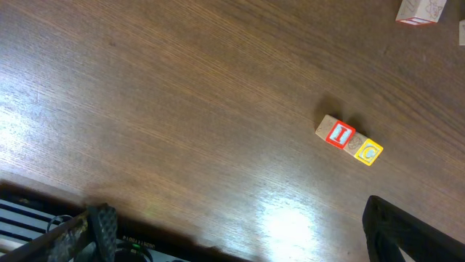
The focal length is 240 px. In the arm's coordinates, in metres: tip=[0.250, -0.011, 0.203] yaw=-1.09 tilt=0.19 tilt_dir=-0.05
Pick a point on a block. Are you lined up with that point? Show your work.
Block: pixel (420, 12)
Where the gripper would land: (216, 109)
Gap right in the picture ≈ 0.225 m
Gap up in the picture ≈ 0.113 m
Picture right, in the arm's axes = (cos(yaw), sin(yaw)) = (cos(-1.09), sin(-1.09)) = (0.462, -0.887)
Picture up, in the arm's axes = (-sin(yaw), cos(yaw)) = (0.887, 0.462)
Move = gap right · picture right + gap up · picture up = 0.225 · (0.462, -0.887) + 0.113 · (0.887, 0.462) = (0.204, -0.147) m
Goal = tip + move = (0.250, -0.011) + (0.204, -0.147) = (0.454, -0.158) m
Distance to move = √(0.204² + (-0.147)²) = 0.251 m
Lined up (within 0.02 m)? 0.251 ≥ 0.02, so no
